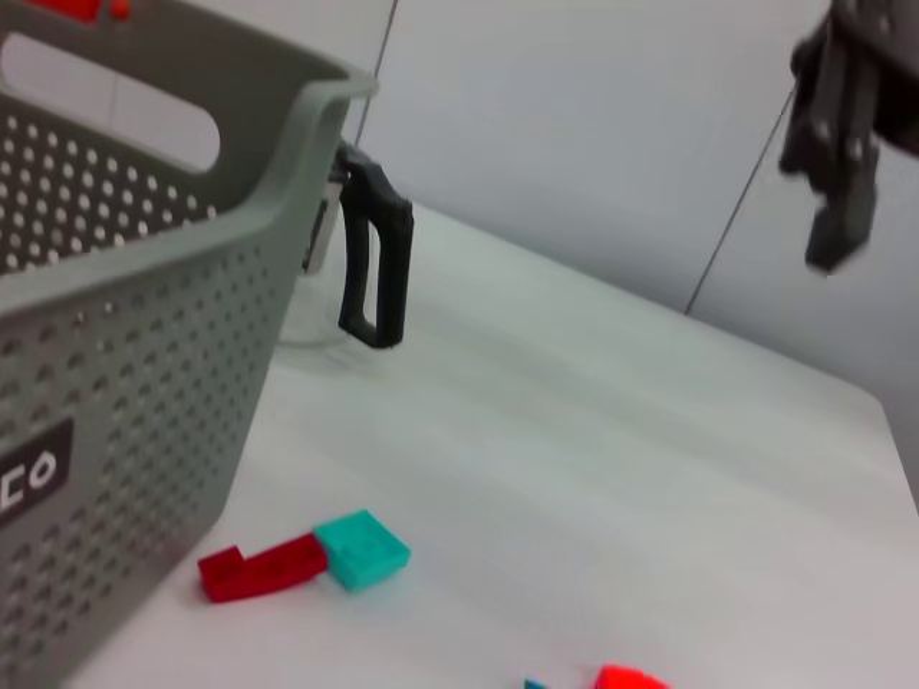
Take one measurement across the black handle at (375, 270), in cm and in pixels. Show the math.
Actual span ≈ 10.9 cm
Edges: (374, 160), (377, 347)
Span in the image = √((377 - 374)² + (347 - 160)²) = 187 px
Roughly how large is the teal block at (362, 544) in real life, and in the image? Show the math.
Actual span ≈ 3.3 cm
Edges: (350, 515), (379, 581)
Span in the image = √((379 - 350)² + (581 - 515)²) = 72 px
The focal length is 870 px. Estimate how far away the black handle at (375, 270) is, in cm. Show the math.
Distance from the camera = focal length × actual span / span in the image = 870 × 10.9 / 187 = 50.7 cm
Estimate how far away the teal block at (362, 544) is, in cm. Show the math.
Distance from the camera = focal length × actual span / span in the image = 870 × 3.3 / 72 = 39.9 cm
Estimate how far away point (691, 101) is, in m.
0.82
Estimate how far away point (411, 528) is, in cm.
41.3
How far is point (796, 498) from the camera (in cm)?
57.9
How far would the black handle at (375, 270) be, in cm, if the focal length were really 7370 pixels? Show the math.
Distance from the camera = focal length × actual span / span in the image = 7370 × 10.9 / 187 = 429.6 cm
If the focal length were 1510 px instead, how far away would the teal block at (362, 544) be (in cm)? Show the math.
Distance from the camera = focal length × actual span / span in the image = 1510 × 3.3 / 72 = 69.2 cm
